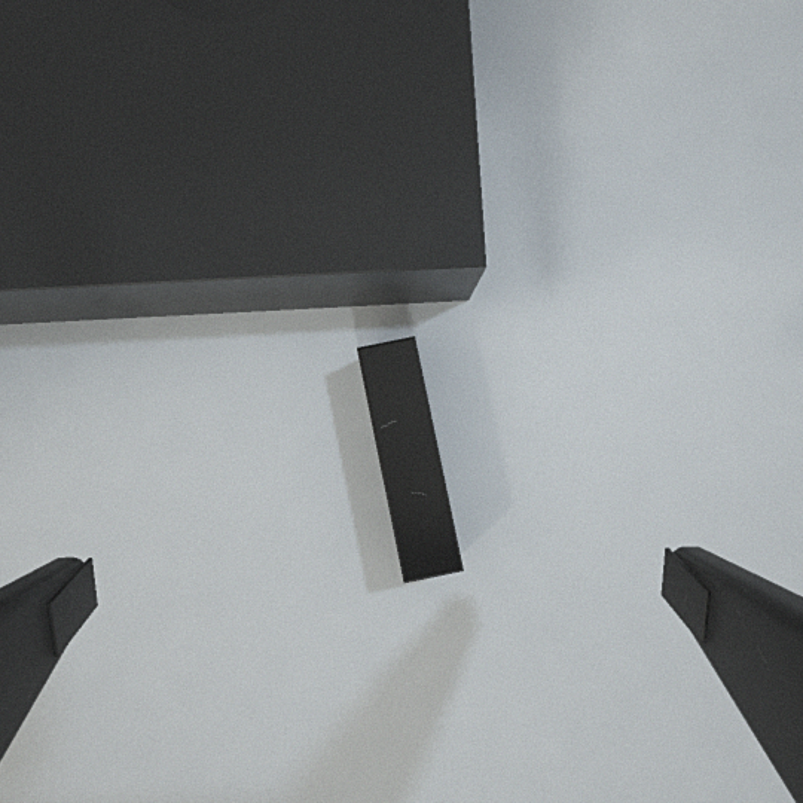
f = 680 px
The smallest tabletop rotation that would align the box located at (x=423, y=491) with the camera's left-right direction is 78 deg.
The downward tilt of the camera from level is 85 deg.
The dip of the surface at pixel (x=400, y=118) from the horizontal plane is 0 deg.
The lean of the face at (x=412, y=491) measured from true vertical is 90 deg.
